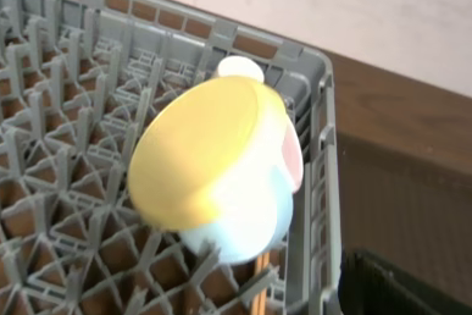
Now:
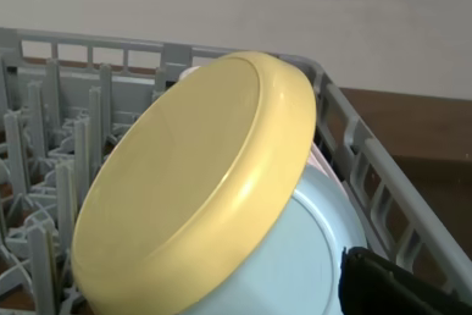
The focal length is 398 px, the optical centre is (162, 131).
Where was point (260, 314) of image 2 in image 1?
[221, 238]
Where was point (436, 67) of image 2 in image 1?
[448, 64]
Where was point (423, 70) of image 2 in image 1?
[437, 64]
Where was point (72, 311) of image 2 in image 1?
[122, 204]
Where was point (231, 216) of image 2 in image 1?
[216, 197]
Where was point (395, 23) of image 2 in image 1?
[425, 21]
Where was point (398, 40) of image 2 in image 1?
[423, 36]
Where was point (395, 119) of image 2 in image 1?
[391, 104]
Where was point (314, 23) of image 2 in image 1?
[354, 6]
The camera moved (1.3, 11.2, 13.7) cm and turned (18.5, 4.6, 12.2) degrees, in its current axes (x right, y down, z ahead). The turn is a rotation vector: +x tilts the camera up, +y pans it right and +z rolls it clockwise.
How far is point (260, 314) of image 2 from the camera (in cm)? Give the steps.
Match in image 1: (221, 238)
Lens distortion: small
With the camera's turn undone = (221, 238) rotated by (-18.5, -4.6, -12.2) degrees = (234, 377)
Parallax in y = 377 − 314 = 63 px
Pixels from centre = 377 − 131 = 246 px
Depth = (focal length × move down − pixels from centre × move ahead) / parallax = (398 × 11.2 − 246 × 13.7) / 63 = (4457.6 − 3370.2) / 63 = 1087.4 / 63 = 17.3 cm
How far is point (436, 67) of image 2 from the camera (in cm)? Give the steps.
Match in image 1: (448, 64)
Lens distortion: small
With the camera's turn undone = (448, 64) rotated by (-18.5, -4.6, -12.2) degrees = (391, 141)
Parallax in y = 141 − 67 = 74 px
Pixels from centre = 141 − 131 = 10 px
Depth = (focal length × move down − pixels from centre × move ahead) / parallax = (398 × 11.2 − 10 × 13.7) / 74 = (4457.6 − 137) / 74 = 4320.6 / 74 = 58.4 cm
